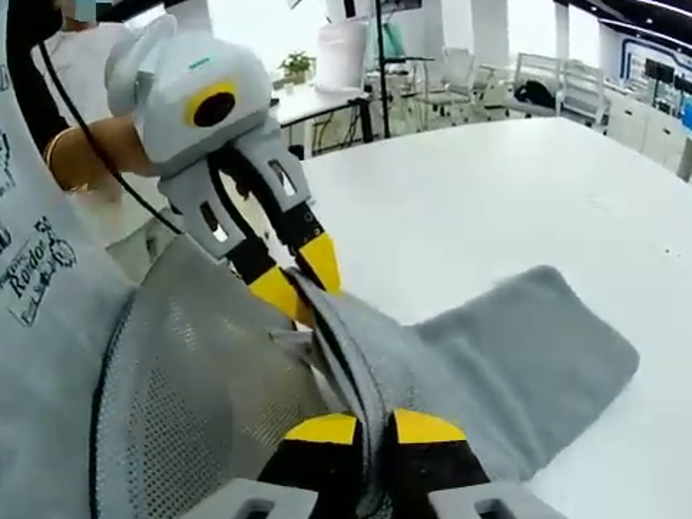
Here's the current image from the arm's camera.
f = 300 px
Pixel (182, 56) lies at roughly 0.109 meters from the camera.
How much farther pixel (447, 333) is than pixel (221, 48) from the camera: 0.186 meters.
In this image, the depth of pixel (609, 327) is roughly 0.250 meters.
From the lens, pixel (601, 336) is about 0.245 meters away.
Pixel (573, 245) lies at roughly 0.363 meters from the camera.
